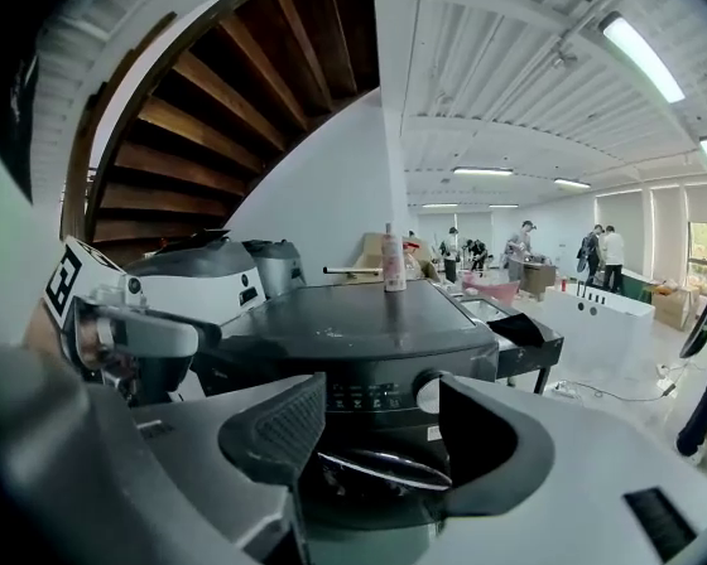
Query: distance camera the dial at 424,391
Reply in plain English.
Result: About 224 mm from the camera.
Query: Of the two, the point at 351,303 and the washing machine at 350,326, which is closest to the camera? Reply in plain English.
Result: The washing machine at 350,326 is closest.
Query: Check: the point at 477,153 nearer than 1000 mm to camera? Answer yes or no.
Result: No.
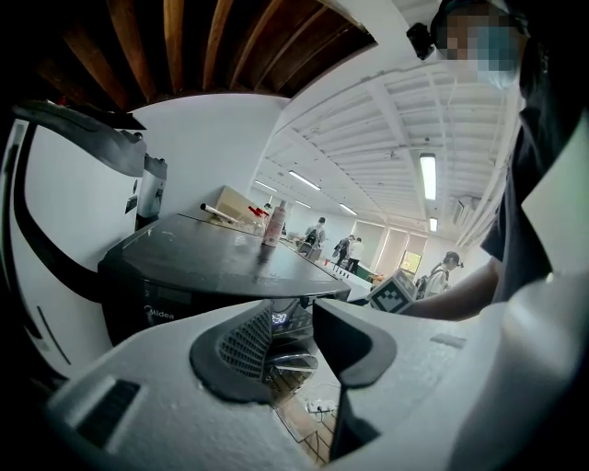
Query: distance camera the washing machine at 207,265
Reply in plain English.
Result: About 238 mm from the camera.
Query: Of the two, the point at 202,241 and the point at 299,225, which is closest to the camera? Reply in plain English.
Result: The point at 202,241 is closest.
Query: Check: the point at 409,271 nearer than 6800 mm to camera? Answer yes or no.
Result: Yes.
